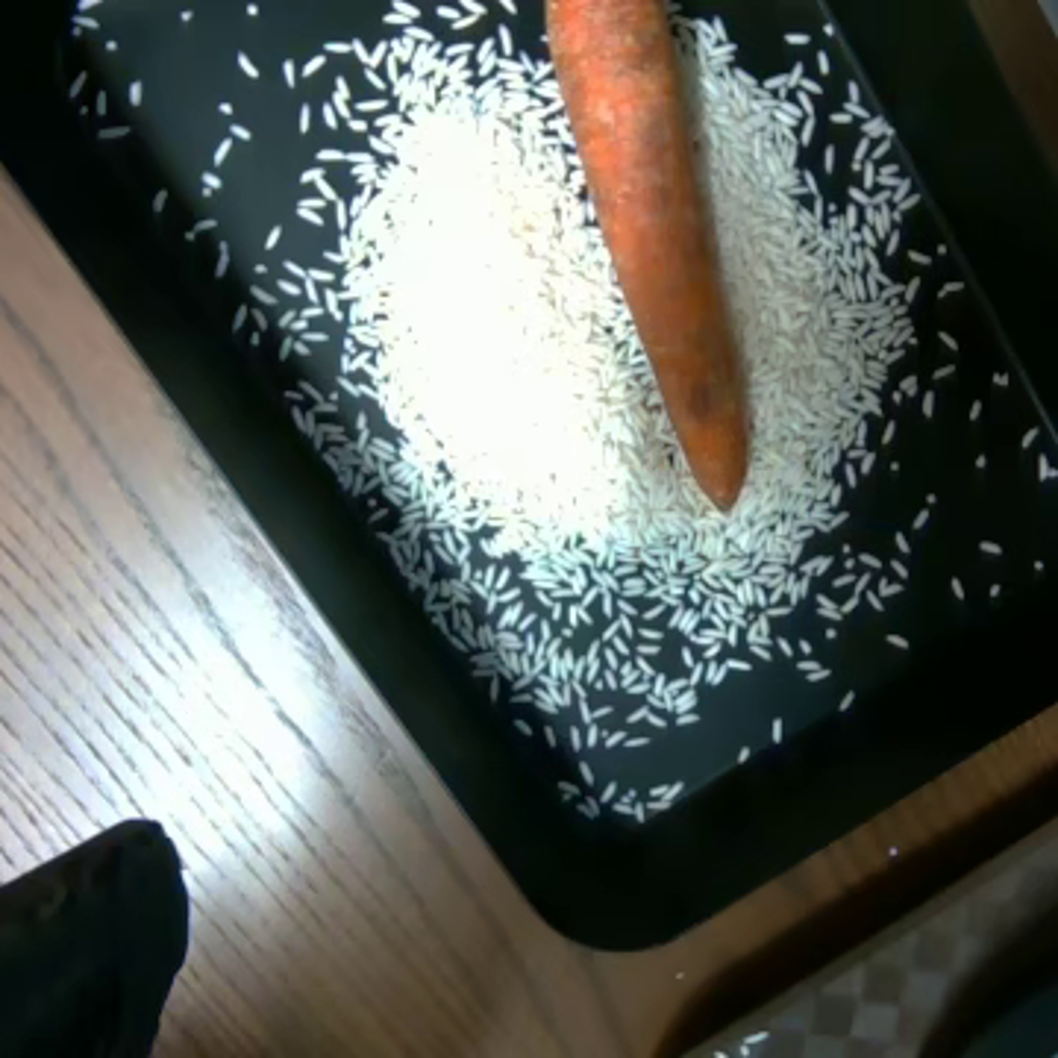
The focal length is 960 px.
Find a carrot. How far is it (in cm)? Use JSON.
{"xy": [612, 48], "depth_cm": 20.4}
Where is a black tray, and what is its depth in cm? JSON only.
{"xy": [627, 883], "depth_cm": 25.0}
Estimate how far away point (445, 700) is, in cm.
24.8
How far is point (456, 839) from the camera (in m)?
0.266
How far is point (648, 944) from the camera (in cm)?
22.2
